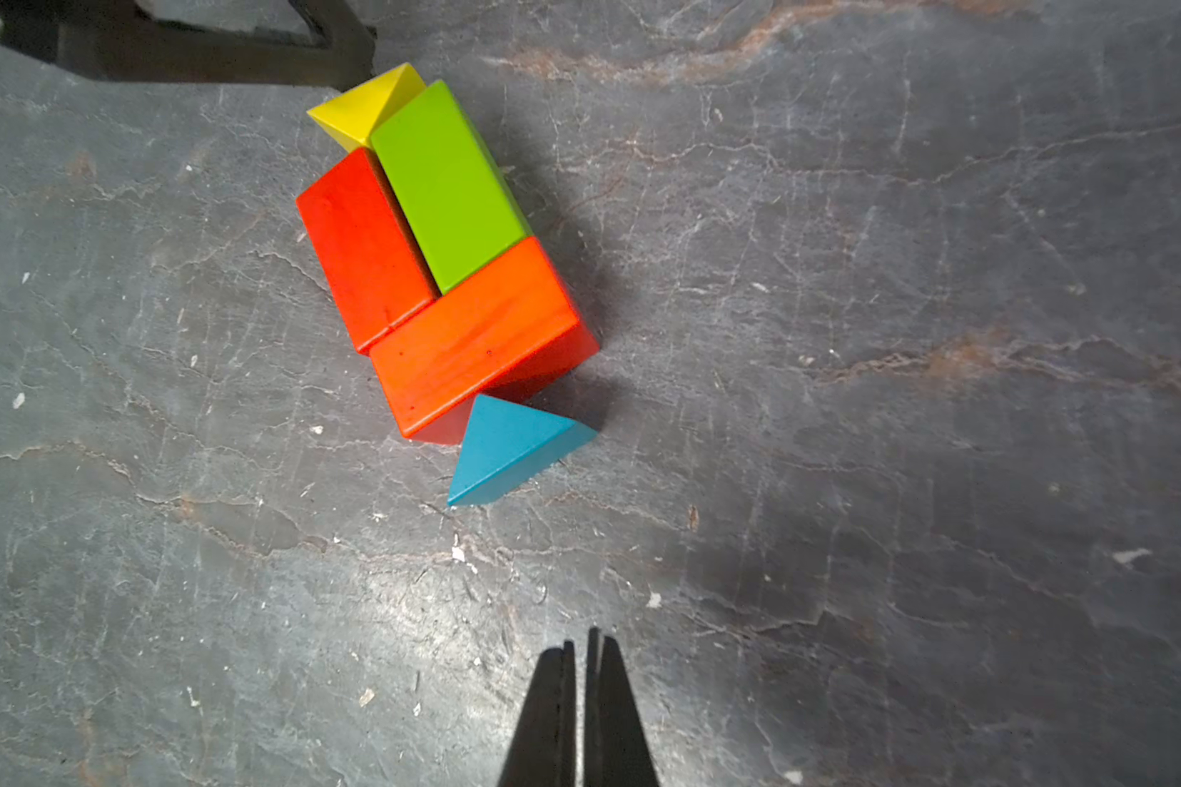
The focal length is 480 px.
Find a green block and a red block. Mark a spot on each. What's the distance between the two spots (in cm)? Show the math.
Green block: at (459, 206), depth ≈ 14.3 cm
Red block: at (383, 290), depth ≈ 14.6 cm
Gap across the image ≈ 3.3 cm
Depth gap = 14.6 − 14.3 = 0.3 cm
Total distance = √(gap across the image² + depth gap²) = √(3.3² + 0.3²) = 3.3 cm
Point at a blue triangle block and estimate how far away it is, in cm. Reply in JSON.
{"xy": [516, 441], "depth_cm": 12.7}
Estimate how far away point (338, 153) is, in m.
0.197
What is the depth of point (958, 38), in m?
0.141
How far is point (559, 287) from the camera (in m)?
0.132
